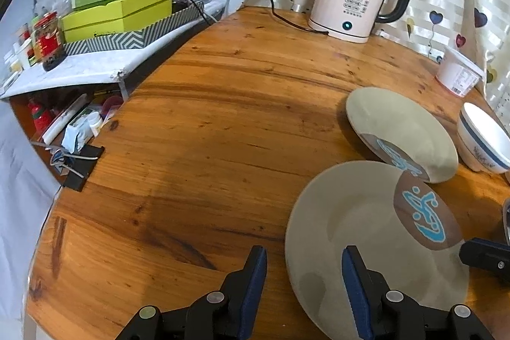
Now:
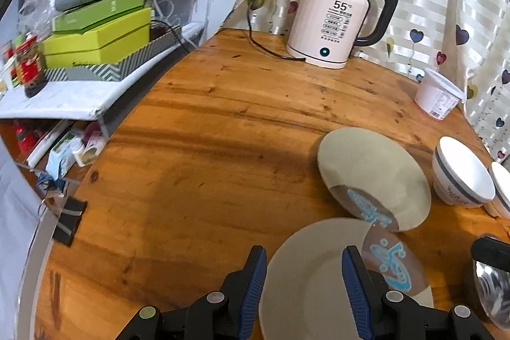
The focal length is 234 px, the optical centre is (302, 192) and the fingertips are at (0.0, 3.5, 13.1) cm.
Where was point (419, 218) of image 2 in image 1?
[448, 174]
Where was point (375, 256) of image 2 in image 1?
[408, 202]
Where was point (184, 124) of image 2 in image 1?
[209, 78]
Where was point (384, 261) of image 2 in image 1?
[417, 209]
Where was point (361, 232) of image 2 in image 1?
[393, 177]
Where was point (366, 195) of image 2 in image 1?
[395, 147]
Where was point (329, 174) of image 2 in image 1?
[358, 123]
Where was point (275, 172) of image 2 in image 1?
[303, 121]
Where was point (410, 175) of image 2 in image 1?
[437, 135]
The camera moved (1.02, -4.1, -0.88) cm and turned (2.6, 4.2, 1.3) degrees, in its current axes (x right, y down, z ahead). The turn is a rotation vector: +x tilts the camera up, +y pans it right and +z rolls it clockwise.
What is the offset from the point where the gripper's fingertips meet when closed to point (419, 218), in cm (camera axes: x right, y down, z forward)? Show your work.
Match in image 1: (448, 174)
Lens distortion: too large to triangulate
Depth by eye: about 23.4 cm
Right of the camera: about 13.0 cm
Down from the camera: about 2.8 cm
Offset = (right, down, depth) - fingertips = (13.0, 2.8, 23.4) - (0.0, 3.5, 13.1) = (13.0, -0.7, 10.3) cm
If I closed now, would that point be between the fingertips? no
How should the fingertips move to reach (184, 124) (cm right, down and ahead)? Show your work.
Match in image 1: (209, 78)
Lens distortion: too large to triangulate
Depth by eye: about 24.9 cm
Right of the camera: about -14.2 cm
Down from the camera: about -8.3 cm
Offset = (right, down, depth) - fingertips = (-14.2, -8.3, 24.9) - (0.0, 3.5, 13.1) = (-14.2, -11.8, 11.8) cm
If I closed now, would that point be between the fingertips? no
